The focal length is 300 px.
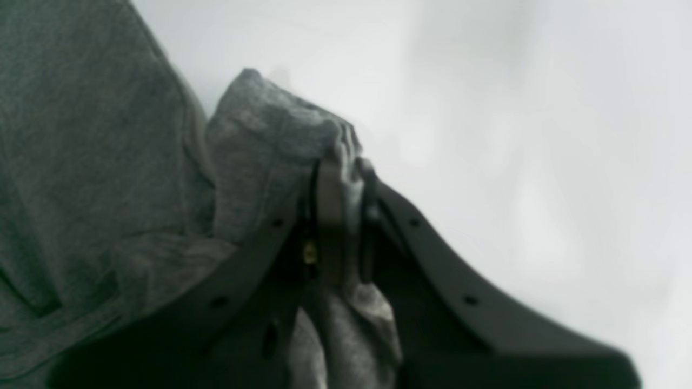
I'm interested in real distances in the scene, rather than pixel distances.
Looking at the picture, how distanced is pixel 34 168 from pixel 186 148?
7.2cm

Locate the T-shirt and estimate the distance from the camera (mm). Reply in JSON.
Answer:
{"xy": [98, 151], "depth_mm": 131}

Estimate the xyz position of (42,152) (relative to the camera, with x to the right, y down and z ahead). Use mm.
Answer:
(-137, -19, 131)

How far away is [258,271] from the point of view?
0.067 m

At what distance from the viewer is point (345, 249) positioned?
0.096m

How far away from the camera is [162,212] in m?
0.128

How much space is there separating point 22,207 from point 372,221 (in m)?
0.160

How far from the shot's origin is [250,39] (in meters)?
0.149

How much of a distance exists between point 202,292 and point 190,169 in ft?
0.269

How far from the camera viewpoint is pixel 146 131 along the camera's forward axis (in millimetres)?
130

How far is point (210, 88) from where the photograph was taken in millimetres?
149

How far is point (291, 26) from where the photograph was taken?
0.148 metres

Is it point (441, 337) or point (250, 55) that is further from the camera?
point (250, 55)

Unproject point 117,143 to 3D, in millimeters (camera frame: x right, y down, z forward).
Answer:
(-102, -23, 131)

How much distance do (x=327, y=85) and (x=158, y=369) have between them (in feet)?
0.445

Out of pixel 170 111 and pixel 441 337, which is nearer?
pixel 441 337

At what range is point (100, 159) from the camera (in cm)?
13.1
